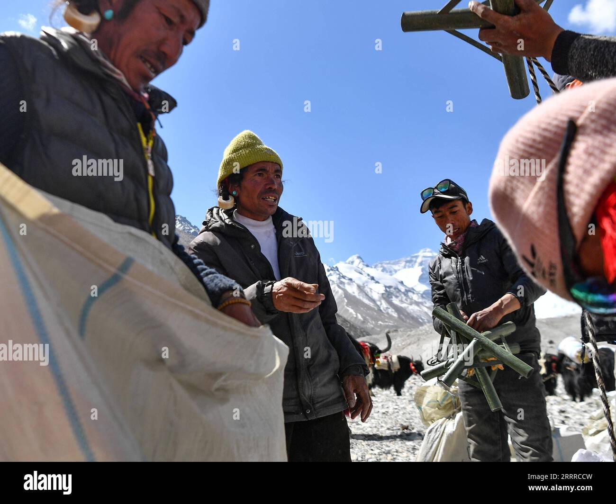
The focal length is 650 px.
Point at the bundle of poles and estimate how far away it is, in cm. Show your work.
Pixel: (475, 355)
Edges: (433, 314), (527, 377)
Size in the image = √((527 − 433)² + (377 − 314)²) = 113 px
True size ≈ 43.7 cm
Depth = focal length × true size ÷ size in the image = 650 × 43.7 ÷ 113 = 251.4 cm
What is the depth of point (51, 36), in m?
1.470
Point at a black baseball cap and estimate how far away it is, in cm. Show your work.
Pixel: (441, 193)
Edges: (422, 199), (461, 187)
Size in the image = √((461 − 422)² + (199 − 187)²) = 41 px
True size ≈ 18.1 cm
Depth = focal length × true size ÷ size in the image = 650 × 18.1 ÷ 41 = 287.0 cm
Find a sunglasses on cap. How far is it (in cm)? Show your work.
Pixel: (439, 188)
Edges: (421, 194), (456, 184)
Size in the image = √((456 − 421)² + (194 − 184)²) = 36 px
True size ≈ 16.3 cm
Depth = focal length × true size ÷ size in the image = 650 × 16.3 ÷ 36 = 294.3 cm
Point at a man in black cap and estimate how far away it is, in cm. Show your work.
Pixel: (487, 307)
Edges: (453, 181), (524, 459)
Size in the image = √((524 − 453)² + (459 − 181)²) = 287 px
True size ≈ 118.1 cm
Depth = focal length × true size ÷ size in the image = 650 × 118.1 ÷ 287 = 267.5 cm
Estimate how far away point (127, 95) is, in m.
1.544
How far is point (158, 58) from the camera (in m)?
1.575
